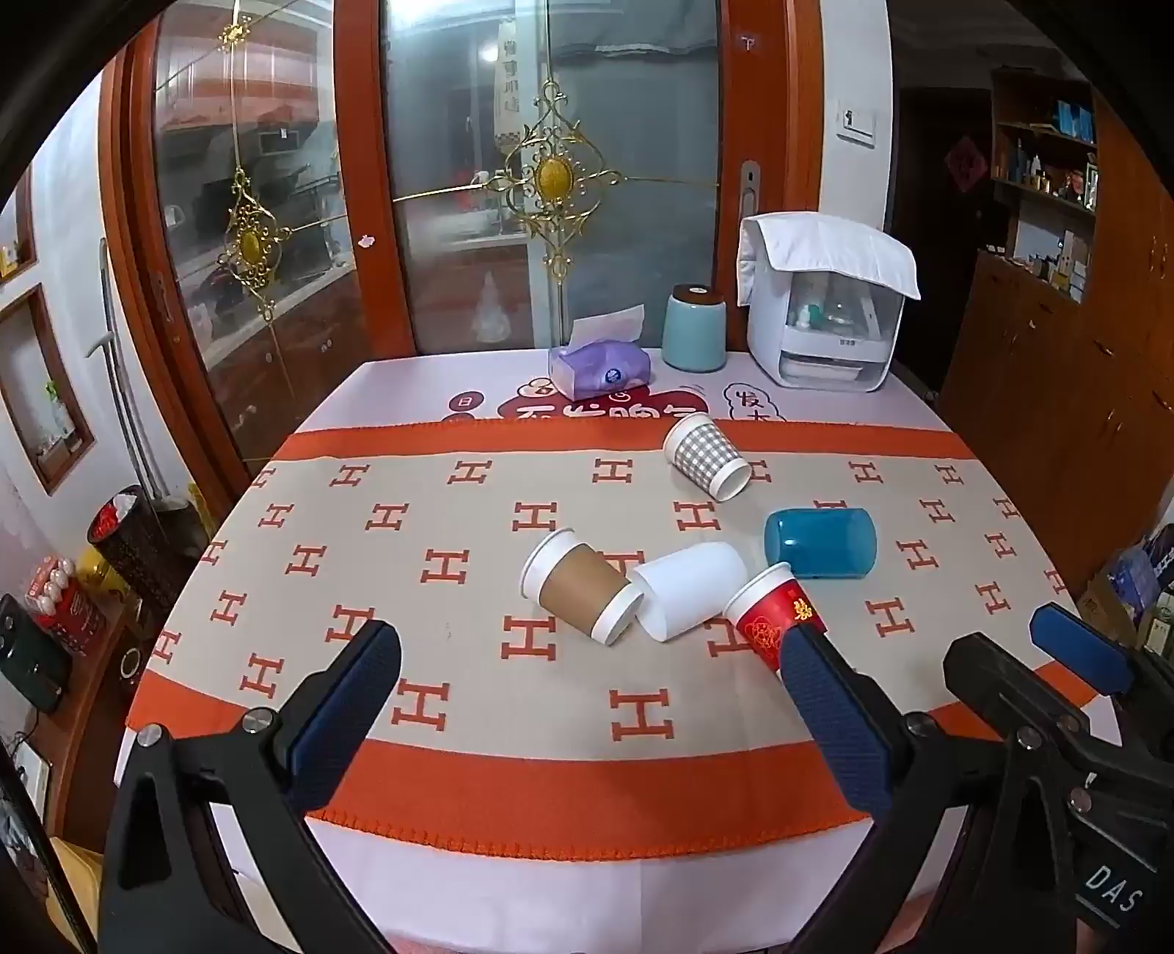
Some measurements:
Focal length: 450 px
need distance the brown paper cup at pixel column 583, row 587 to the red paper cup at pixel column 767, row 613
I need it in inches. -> Straight line: 5.6 inches.
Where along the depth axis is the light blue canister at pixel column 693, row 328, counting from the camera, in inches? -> Around 27.0 inches.
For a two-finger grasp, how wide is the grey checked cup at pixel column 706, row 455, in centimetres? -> 6.2 centimetres, roughly.
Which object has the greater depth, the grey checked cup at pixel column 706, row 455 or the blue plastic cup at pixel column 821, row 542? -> Looks like the grey checked cup.
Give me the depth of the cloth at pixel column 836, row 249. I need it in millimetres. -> 528 millimetres or so.
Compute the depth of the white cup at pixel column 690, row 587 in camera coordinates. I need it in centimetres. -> Approximately 34.1 centimetres.
